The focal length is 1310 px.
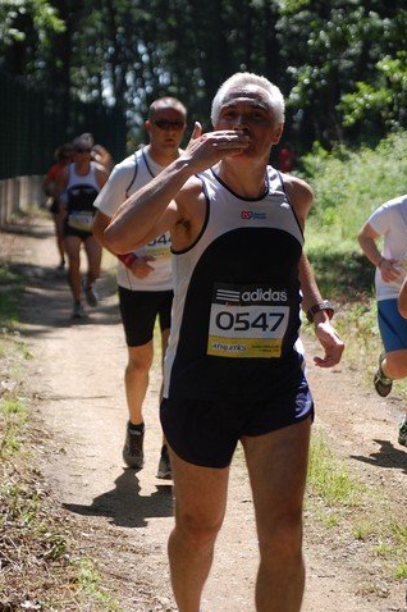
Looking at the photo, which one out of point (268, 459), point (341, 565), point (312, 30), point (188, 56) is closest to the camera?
point (268, 459)

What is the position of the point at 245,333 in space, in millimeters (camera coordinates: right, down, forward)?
(138, 91, 4337)

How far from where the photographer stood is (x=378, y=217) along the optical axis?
8826 mm

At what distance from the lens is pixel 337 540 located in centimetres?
659

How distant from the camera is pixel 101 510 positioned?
7.28m

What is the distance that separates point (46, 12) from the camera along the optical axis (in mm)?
24152

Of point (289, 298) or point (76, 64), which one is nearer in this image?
point (289, 298)

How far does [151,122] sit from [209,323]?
128 inches

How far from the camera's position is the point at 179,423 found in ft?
14.4

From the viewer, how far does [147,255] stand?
299 inches

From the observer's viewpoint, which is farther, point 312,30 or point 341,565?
point 312,30

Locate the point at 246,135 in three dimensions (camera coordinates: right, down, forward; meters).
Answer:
(0.14, -0.55, 4.27)

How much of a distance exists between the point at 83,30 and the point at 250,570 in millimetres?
69119

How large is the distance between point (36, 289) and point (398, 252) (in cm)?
1023

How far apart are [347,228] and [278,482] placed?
1830 cm

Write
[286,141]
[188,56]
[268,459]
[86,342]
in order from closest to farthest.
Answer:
1. [268,459]
2. [86,342]
3. [286,141]
4. [188,56]

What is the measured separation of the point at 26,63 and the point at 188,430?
112 feet

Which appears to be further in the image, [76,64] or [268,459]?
[76,64]

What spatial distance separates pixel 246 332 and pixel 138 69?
245ft

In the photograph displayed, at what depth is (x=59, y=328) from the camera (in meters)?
14.5

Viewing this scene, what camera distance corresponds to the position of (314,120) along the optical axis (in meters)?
39.8

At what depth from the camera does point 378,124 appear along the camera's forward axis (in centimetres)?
3019

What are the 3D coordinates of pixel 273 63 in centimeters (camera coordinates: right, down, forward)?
(268, -932, 5061)
